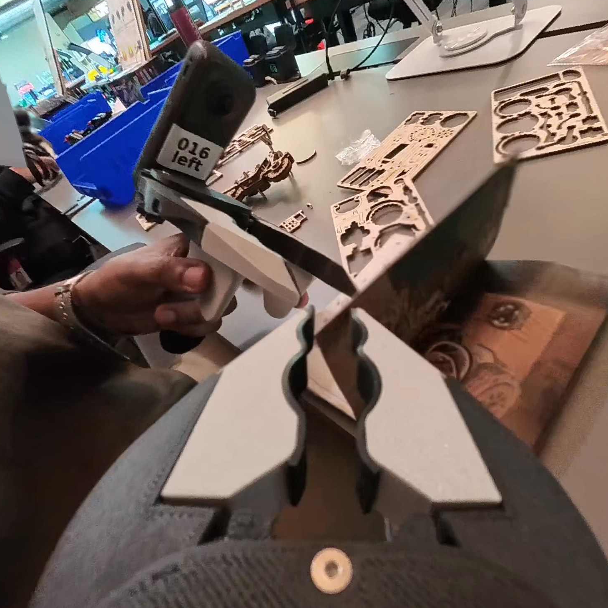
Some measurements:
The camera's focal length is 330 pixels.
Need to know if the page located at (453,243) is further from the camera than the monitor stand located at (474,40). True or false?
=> false
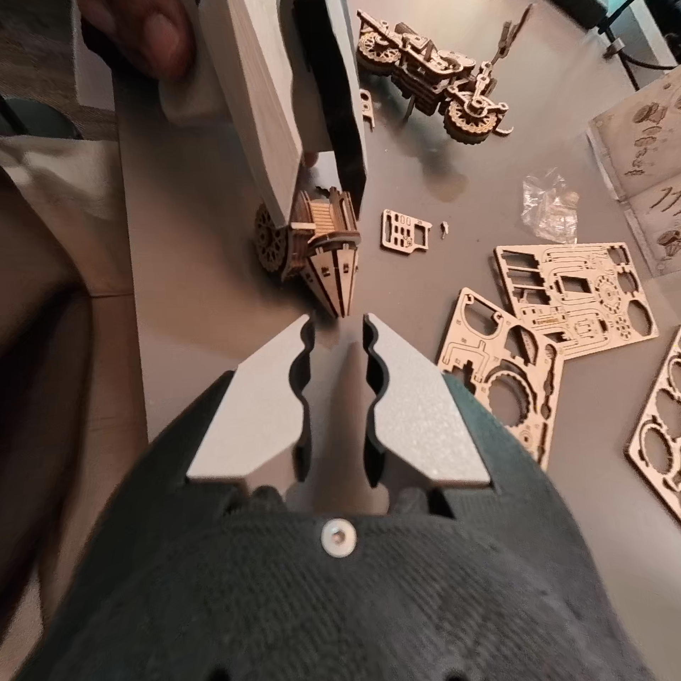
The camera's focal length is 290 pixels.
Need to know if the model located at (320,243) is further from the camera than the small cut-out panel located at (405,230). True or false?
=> false
